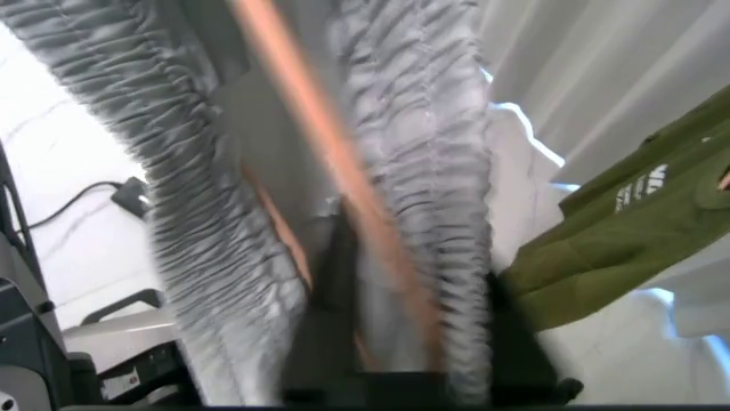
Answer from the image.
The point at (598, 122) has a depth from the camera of 1.15 m.
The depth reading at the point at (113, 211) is 1.11 m.
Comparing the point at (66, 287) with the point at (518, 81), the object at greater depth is the point at (518, 81).
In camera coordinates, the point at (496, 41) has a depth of 1.36 m.
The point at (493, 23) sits 1.34 m from the camera.
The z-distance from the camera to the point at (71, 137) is 1.20 m.
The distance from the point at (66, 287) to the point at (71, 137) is 0.51 m.
